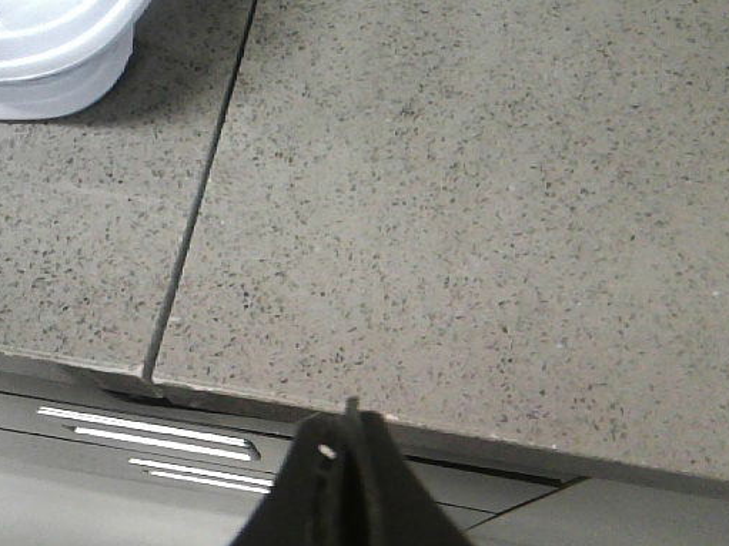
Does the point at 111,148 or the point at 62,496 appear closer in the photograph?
the point at 111,148

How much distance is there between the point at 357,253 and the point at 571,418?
10.7cm

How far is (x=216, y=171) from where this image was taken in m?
0.314

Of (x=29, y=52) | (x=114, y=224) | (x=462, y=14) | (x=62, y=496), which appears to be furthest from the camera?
(x=62, y=496)

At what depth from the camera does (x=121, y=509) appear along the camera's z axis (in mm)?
1061

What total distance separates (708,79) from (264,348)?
0.242 metres

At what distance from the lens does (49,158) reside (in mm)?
314

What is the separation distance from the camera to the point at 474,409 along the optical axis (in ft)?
0.899

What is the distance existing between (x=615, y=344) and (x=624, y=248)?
0.142ft

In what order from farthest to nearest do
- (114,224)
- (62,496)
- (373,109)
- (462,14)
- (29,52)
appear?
1. (62,496)
2. (462,14)
3. (373,109)
4. (114,224)
5. (29,52)

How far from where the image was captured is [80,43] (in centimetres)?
26.4

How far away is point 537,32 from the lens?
13.79 inches

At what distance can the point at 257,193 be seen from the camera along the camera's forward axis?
0.310 meters

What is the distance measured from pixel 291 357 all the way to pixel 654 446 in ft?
0.464

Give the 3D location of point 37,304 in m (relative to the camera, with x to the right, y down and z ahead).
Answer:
(-0.135, 0.013, 0.286)

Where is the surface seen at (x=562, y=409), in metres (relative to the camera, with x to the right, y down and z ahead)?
(0.076, 0.053, 0.275)

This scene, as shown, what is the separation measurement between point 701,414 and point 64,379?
25.7cm

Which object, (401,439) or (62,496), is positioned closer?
(401,439)

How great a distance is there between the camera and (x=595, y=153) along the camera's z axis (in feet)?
1.059

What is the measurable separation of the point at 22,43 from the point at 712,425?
0.299 m

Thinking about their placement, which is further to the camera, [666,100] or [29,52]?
[666,100]

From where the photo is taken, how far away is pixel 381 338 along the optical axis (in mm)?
285

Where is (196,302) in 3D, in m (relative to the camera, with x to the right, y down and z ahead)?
(-0.070, 0.012, 0.288)
